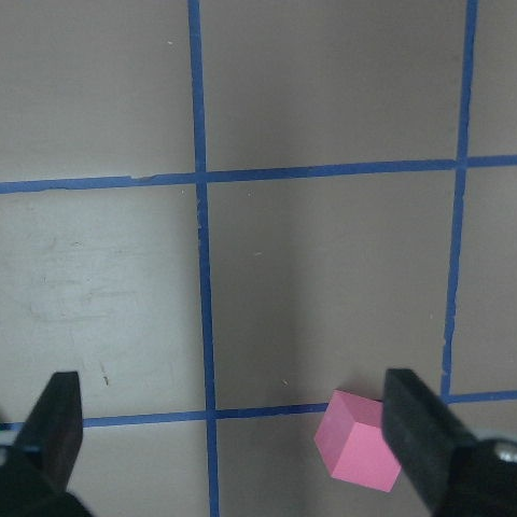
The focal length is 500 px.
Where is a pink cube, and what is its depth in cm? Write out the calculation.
Pixel: (354, 451)
Edges: (349, 482), (372, 401)
Size in the image = √((372 - 349)² + (482 - 401)²) = 84 px
Actual size ≈ 7.9 cm
Distance = focal length × actual size / size in the image = 500 × 7.9 / 84 = 47.0 cm
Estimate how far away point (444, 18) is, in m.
0.434
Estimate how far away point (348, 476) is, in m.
0.464
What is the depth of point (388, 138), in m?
0.455
